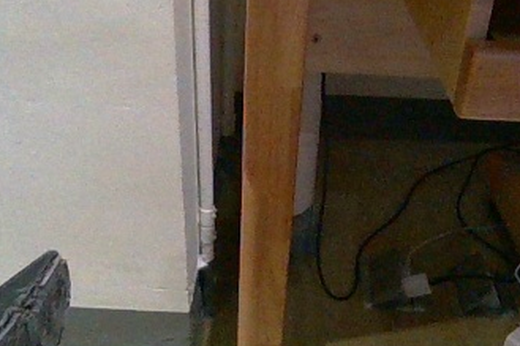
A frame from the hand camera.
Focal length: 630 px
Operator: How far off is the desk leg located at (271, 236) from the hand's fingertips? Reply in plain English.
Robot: About 14.4 in.
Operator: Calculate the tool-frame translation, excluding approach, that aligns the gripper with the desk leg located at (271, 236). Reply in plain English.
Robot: Go 0.1 in left and 8.6 in down.
